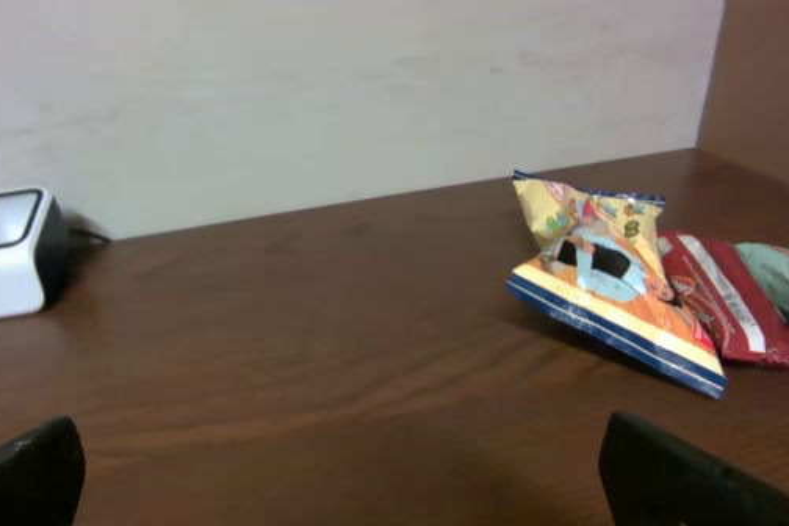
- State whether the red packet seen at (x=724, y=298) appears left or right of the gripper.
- Right
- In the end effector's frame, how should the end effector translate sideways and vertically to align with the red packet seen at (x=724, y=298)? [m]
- Right by 0.265 metres, down by 0.084 metres
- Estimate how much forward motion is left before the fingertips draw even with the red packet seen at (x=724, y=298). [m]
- 0.239 metres
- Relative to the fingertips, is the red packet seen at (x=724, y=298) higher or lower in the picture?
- Higher
